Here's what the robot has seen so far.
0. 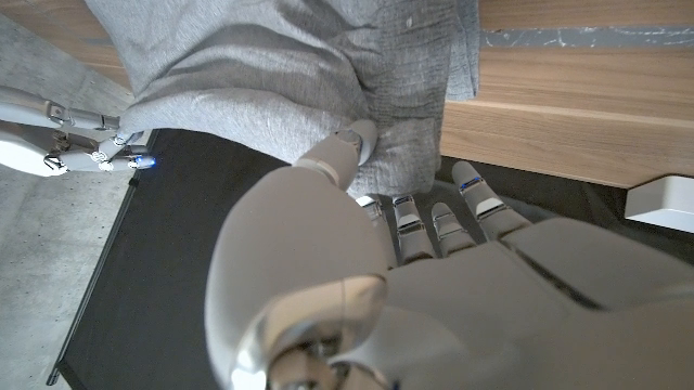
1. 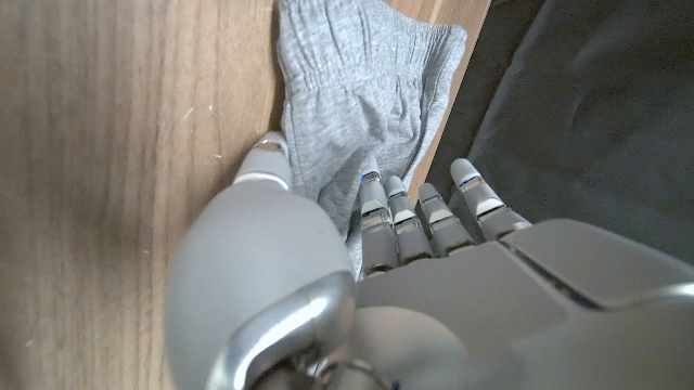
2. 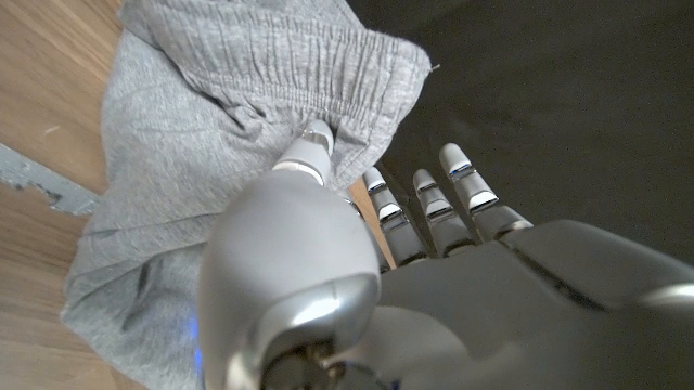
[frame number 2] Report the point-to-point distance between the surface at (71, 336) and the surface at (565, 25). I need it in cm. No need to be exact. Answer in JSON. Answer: {"answer_cm": 45}
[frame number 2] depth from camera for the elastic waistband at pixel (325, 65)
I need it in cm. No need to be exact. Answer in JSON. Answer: {"answer_cm": 12}
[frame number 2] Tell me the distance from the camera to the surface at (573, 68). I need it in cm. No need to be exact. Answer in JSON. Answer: {"answer_cm": 25}
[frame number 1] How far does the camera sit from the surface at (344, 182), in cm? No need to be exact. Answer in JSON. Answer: {"answer_cm": 15}
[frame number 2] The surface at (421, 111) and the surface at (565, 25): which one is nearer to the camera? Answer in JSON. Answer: {"answer": "surface at (565, 25)"}
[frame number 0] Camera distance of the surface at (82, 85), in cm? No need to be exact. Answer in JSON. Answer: {"answer_cm": 76}
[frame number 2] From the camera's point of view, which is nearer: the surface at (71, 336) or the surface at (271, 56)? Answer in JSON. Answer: {"answer": "surface at (271, 56)"}
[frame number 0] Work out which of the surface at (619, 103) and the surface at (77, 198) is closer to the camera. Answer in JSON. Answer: {"answer": "surface at (619, 103)"}
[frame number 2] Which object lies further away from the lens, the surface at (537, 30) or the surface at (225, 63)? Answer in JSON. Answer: {"answer": "surface at (537, 30)"}
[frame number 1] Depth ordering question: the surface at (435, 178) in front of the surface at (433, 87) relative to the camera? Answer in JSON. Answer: {"answer": false}
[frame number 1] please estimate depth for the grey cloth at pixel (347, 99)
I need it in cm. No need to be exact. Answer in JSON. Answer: {"answer_cm": 14}
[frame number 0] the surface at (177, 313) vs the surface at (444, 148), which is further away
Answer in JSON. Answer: {"answer": "surface at (177, 313)"}
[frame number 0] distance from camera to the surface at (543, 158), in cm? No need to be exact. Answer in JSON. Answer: {"answer_cm": 39}
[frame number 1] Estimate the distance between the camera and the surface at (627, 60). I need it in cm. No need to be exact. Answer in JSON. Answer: {"answer_cm": 29}
